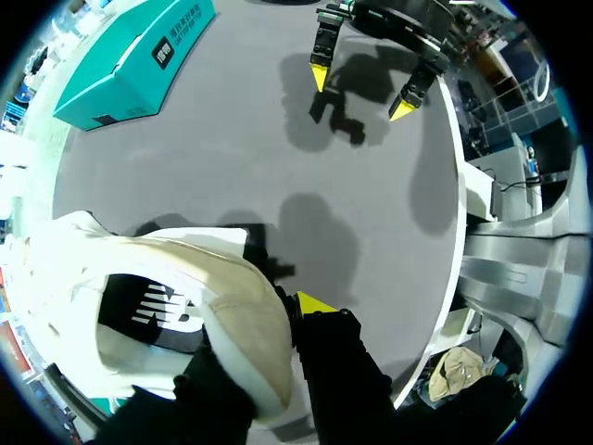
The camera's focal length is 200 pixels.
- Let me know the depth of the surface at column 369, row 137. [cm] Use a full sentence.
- Relative to the camera, the surface at column 369, row 137 sits at a depth of 28.3 cm.
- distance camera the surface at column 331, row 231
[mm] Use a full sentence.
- The range from the camera to the surface at column 331, row 231 is 279 mm.
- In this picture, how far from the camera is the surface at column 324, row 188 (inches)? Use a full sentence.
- In camera coordinates, the surface at column 324, row 188 has a depth of 11.0 in.
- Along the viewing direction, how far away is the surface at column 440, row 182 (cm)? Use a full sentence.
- The surface at column 440, row 182 appears at a camera distance of 29.2 cm.
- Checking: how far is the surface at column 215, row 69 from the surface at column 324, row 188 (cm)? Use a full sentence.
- The surface at column 215, row 69 and the surface at column 324, row 188 are 30.7 cm apart.
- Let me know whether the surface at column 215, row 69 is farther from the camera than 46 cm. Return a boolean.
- False
